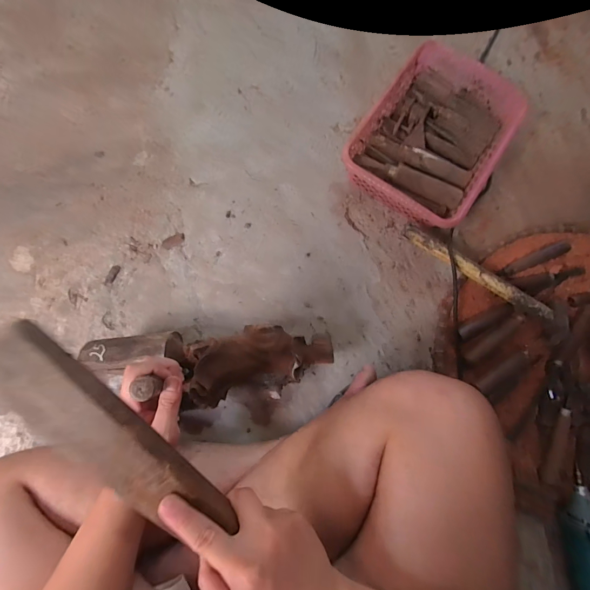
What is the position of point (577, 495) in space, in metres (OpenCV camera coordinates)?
(0.419, 0.297, 0.481)

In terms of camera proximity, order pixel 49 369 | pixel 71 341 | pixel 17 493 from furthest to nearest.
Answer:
pixel 71 341 > pixel 17 493 > pixel 49 369

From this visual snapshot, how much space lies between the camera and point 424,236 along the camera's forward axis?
1.759 feet

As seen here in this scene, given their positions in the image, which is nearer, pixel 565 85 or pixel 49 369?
pixel 49 369

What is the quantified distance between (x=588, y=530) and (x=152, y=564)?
1.937 ft

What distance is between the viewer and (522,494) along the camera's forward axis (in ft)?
1.711

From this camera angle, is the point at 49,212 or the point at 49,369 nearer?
the point at 49,369

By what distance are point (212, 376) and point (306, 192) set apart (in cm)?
36.4

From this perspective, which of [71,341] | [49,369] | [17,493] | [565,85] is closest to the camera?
[49,369]

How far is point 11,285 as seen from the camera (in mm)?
561

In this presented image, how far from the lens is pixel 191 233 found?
23.10 inches

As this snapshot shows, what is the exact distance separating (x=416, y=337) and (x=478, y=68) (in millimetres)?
501

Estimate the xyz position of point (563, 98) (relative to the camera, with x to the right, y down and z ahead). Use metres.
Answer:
(0.525, -0.385, 0.636)

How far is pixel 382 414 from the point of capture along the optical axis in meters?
0.342

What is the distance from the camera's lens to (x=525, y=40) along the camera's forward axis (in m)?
0.649

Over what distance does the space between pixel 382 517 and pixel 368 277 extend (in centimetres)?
37.2

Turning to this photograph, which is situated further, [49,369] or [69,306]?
[69,306]

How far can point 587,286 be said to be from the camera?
1.830 ft

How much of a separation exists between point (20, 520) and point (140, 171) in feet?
1.758

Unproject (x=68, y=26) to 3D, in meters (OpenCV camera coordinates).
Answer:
(-0.456, -0.540, 0.653)

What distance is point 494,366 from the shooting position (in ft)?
1.788

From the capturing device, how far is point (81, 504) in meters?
0.367

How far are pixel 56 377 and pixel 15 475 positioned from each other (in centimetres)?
26.7
